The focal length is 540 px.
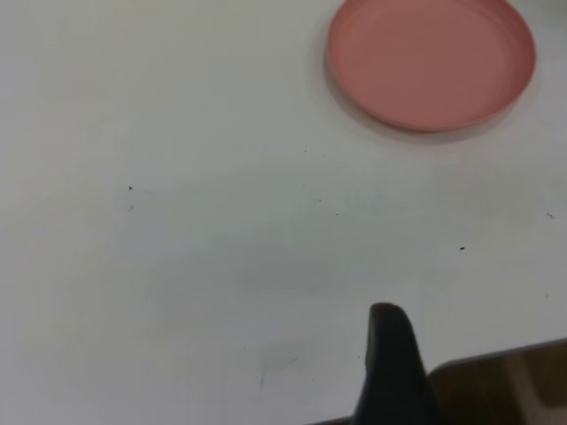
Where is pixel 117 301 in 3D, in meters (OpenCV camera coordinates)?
(-0.141, 0.067, 0.445)

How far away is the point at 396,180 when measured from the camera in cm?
48.7

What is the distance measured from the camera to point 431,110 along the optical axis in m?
0.518

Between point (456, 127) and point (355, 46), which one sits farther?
point (355, 46)

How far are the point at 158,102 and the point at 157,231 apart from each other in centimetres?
14.1

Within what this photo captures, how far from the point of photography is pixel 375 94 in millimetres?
528

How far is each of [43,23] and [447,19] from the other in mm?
427

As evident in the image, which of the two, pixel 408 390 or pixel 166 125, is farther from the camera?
pixel 166 125

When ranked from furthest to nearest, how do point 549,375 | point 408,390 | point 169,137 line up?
point 169,137 → point 549,375 → point 408,390

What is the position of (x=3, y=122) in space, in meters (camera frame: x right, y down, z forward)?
(-0.275, -0.093, 0.529)

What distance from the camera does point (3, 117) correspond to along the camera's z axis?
0.531 m

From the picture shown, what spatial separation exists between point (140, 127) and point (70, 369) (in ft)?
0.748

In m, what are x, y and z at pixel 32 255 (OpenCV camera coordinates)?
(-0.219, 0.031, 0.466)

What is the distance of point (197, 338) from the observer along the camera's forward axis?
1.409 feet

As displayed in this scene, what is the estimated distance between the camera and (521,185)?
18.88 inches

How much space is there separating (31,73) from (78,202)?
16.6 cm

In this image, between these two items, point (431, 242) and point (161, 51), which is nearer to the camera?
point (431, 242)

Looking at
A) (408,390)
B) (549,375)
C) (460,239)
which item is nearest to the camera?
(408,390)

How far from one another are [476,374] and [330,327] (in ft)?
0.372

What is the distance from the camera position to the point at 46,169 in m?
0.504

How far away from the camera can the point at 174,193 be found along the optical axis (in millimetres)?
489

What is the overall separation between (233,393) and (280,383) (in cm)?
3.6

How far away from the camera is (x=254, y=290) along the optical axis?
17.54 inches
